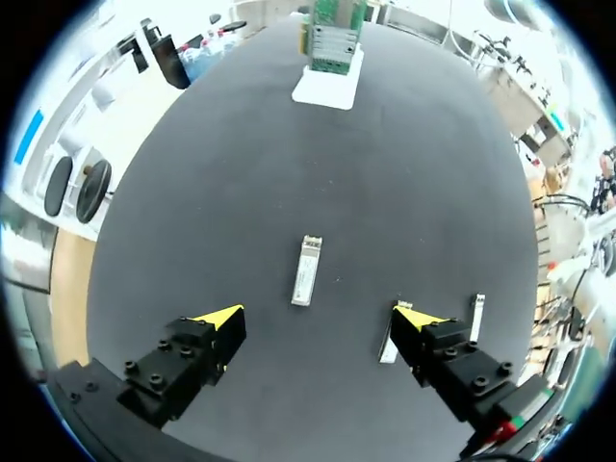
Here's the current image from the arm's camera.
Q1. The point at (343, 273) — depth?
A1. 6.5 inches.

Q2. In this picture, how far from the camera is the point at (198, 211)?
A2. 6.9 inches.

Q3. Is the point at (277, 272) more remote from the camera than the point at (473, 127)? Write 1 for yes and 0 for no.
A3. 0

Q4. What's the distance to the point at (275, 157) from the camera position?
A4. 7.7 inches.

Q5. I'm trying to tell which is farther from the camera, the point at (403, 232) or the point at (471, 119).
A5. The point at (471, 119).

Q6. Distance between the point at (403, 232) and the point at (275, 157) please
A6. 5.8 inches.

